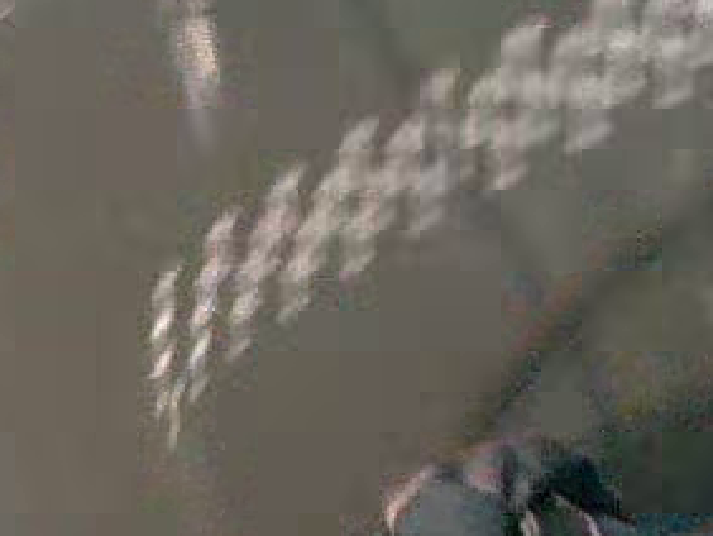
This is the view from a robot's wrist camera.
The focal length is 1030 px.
- Let me know the depth of the dotted lid at (542, 112).
- 26.1 cm
- Tell me the distance between the camera and point (355, 236).
- 26.3 cm
- In this picture, how far from the camera is point (572, 228)?
- 26.6 cm
- In this picture, how far from the camera is point (549, 400)?
- 27.3 cm
- Determine whether point (39, 243) is positioned at a distance of less than 10 cm from the camera. Return a boolean.
- False
- How far from point (549, 400) is the dotted lid at (542, 112)?
- 7.5 cm
- Please report the distance between the lens and point (668, 309).
- 27.0 cm
